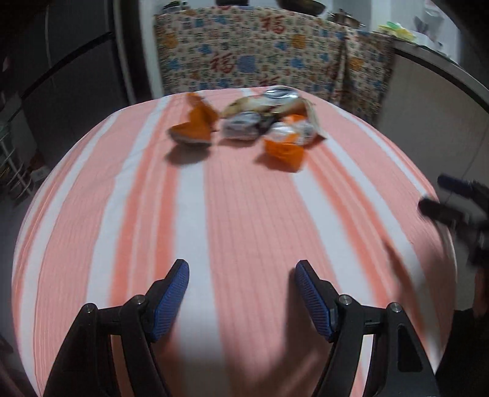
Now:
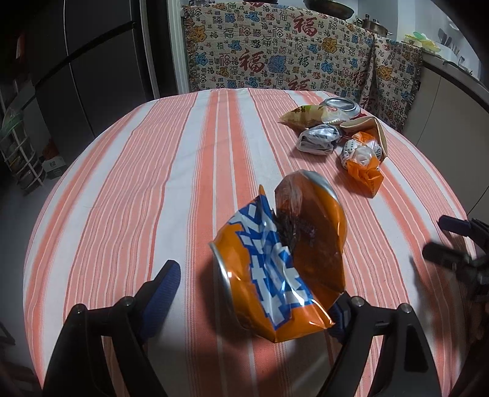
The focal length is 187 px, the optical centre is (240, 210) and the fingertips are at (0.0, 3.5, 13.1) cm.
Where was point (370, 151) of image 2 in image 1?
[294, 129]
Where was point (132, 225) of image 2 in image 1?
[88, 210]
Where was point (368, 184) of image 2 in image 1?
[285, 159]
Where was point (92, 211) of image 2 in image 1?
[64, 205]
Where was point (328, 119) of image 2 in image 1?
[250, 107]
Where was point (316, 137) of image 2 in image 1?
[235, 124]
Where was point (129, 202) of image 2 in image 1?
[89, 193]
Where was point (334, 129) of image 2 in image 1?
[255, 114]
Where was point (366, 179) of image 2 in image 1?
[282, 154]
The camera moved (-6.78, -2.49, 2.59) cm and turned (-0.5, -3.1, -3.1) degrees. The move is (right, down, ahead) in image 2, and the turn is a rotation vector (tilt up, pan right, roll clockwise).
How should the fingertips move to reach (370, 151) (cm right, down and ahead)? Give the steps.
In image 1: (294, 129)
Lens distortion: too large to triangulate
Depth by eye ≈ 15.3 cm
Right of the camera ≈ 13.6 cm
Down from the camera ≈ -6.2 cm
Offset = (right, down, depth) - fingertips = (13.6, -6.2, 15.3) - (0.0, 3.5, 13.1) = (13.6, -9.7, 2.2) cm
Between the fingers? no
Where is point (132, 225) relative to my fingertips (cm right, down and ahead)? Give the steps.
In image 1: (88, 210)
Lens distortion: too large to triangulate
Depth by eye ≈ 15.0 cm
Right of the camera ≈ -9.9 cm
Down from the camera ≈ 1.4 cm
Offset = (right, down, depth) - fingertips = (-9.9, 1.4, 15.0) - (0.0, 3.5, 13.1) = (-9.9, -2.1, 1.9) cm
Between the fingers? no
